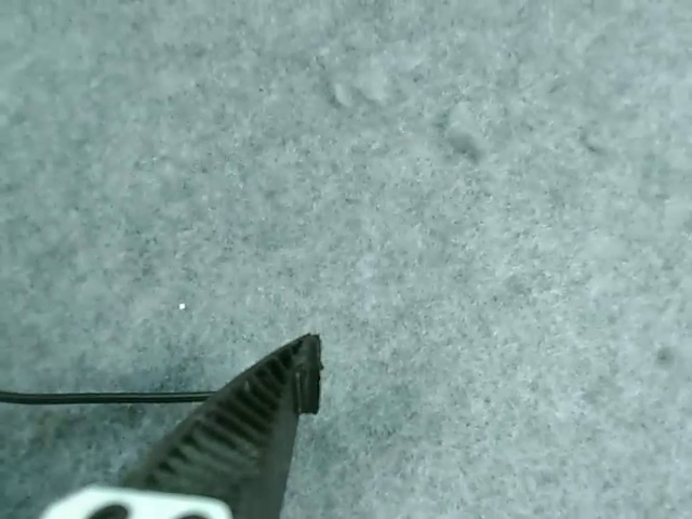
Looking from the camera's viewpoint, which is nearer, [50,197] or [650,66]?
[50,197]

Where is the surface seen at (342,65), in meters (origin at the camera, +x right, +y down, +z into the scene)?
(-0.006, -0.076, 0.191)

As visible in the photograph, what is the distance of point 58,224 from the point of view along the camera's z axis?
6.63 inches

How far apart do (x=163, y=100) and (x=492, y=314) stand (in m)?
0.145

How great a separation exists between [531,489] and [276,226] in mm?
129

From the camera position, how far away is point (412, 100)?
0.191m

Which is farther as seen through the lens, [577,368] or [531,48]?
[531,48]

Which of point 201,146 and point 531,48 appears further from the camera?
point 531,48

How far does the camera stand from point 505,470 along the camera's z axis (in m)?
0.171

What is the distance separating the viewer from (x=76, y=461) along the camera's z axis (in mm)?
156

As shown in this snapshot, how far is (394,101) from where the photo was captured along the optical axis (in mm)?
190

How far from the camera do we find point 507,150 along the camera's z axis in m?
0.192

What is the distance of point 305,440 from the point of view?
0.165 meters

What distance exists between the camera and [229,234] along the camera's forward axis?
174mm

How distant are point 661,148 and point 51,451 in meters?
0.250

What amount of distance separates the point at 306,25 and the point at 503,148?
91 mm

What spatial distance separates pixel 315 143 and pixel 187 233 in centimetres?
5.7

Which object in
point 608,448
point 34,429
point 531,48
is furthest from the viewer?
point 531,48

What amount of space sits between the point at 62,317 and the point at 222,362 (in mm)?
55

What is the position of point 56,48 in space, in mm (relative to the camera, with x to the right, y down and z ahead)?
(-111, -78, 180)

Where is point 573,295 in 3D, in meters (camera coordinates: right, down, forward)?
(0.081, 0.013, 0.185)

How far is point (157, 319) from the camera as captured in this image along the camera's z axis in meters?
0.167

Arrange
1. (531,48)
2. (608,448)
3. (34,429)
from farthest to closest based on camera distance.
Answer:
1. (531,48)
2. (608,448)
3. (34,429)
